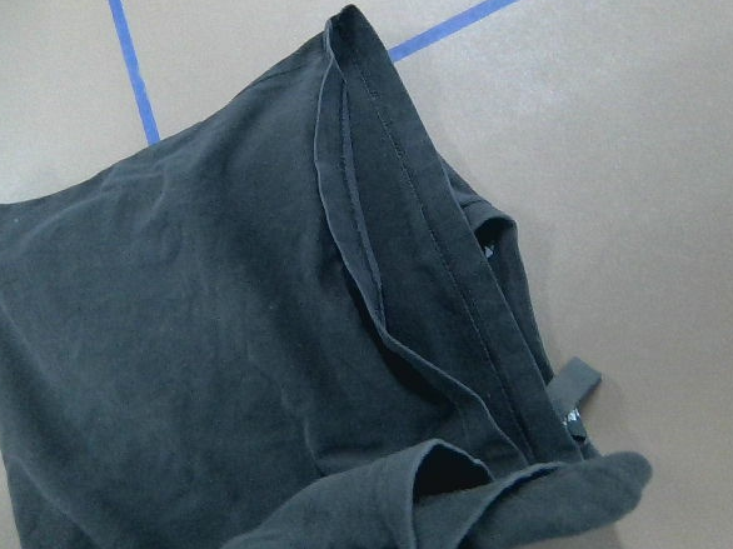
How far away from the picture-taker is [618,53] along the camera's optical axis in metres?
0.32

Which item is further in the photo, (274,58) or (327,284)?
(274,58)

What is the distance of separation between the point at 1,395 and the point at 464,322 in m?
0.31

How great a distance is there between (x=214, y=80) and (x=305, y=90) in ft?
0.26

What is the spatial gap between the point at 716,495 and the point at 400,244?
0.19 metres

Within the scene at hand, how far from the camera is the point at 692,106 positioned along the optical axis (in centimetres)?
30.7

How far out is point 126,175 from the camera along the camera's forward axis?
0.38 meters

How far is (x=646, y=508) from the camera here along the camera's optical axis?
0.28 metres

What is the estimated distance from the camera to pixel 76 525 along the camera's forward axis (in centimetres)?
34.6

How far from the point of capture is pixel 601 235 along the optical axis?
0.31m

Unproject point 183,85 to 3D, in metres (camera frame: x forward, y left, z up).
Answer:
(0.405, 0.129, 0.133)

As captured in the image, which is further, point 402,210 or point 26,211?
point 26,211

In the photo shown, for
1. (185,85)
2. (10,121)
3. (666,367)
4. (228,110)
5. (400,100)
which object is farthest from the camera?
(10,121)

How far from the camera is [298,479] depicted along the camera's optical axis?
12.33 inches

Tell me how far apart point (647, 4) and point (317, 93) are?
0.20 metres

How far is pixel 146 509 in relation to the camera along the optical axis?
0.34 m

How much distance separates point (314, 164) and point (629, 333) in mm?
195

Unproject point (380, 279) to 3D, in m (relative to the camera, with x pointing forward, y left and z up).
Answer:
(0.316, -0.008, -0.003)

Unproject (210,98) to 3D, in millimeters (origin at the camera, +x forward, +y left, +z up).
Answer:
(396, 107, 121)

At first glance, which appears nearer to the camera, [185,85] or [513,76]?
[513,76]

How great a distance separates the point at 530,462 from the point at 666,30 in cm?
24.3

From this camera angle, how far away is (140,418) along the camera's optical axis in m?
0.35

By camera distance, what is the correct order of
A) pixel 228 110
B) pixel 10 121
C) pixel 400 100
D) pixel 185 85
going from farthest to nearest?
pixel 10 121 → pixel 185 85 → pixel 228 110 → pixel 400 100
